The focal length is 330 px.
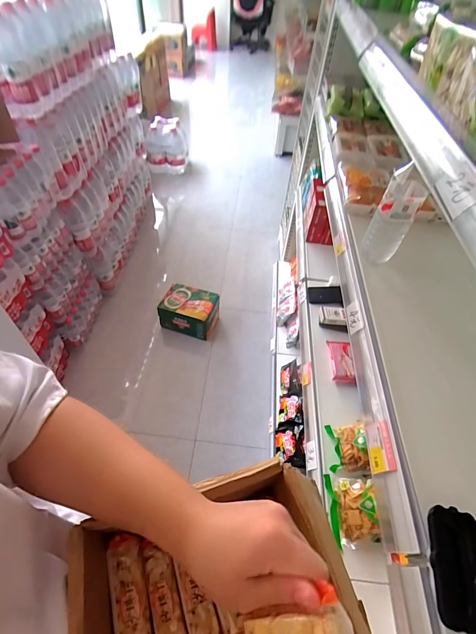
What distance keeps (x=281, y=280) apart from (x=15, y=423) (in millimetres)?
1715

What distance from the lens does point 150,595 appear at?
363 millimetres

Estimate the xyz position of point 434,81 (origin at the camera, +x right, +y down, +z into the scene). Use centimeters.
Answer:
(25.4, -30.5, 44.5)

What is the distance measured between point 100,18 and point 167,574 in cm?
184.7

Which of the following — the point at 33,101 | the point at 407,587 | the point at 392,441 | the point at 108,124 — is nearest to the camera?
the point at 407,587

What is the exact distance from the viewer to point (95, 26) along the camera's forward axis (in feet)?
4.59

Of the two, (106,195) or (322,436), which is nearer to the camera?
(322,436)

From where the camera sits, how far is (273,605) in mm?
244

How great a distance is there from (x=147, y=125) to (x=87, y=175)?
49.40 inches

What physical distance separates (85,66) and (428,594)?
1.86 meters

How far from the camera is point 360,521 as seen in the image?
2.302ft

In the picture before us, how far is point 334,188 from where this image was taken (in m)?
0.92

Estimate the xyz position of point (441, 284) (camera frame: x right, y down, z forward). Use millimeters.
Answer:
(360, -57, 599)

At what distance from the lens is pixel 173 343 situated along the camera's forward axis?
2002 mm

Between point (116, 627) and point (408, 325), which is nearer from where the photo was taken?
point (116, 627)

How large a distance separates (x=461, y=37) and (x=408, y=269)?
350 millimetres

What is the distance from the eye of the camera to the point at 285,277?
6.389 ft

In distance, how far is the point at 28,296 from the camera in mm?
1296

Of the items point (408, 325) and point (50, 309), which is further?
point (50, 309)

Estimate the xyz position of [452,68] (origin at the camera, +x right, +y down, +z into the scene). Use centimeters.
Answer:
(25.1, -29.1, 40.2)

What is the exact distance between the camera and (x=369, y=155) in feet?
3.04

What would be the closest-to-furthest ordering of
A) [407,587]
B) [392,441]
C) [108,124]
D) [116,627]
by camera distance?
[116,627] < [407,587] < [392,441] < [108,124]

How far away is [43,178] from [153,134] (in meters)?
1.57
